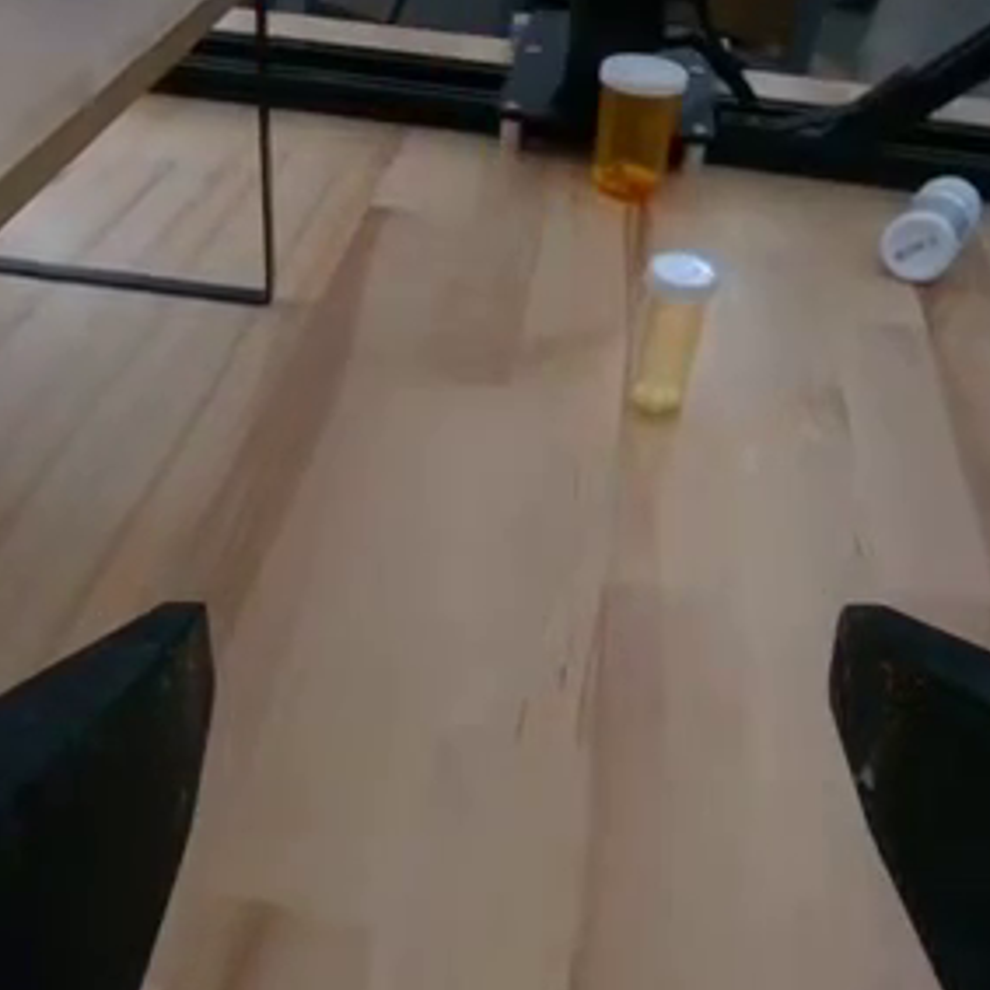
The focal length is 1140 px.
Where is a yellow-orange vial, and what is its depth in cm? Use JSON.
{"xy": [683, 278], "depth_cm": 42.6}
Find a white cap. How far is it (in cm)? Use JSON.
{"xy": [645, 75], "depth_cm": 60.3}
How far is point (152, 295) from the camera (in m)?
0.512
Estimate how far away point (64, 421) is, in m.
0.432
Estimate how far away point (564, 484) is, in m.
0.422
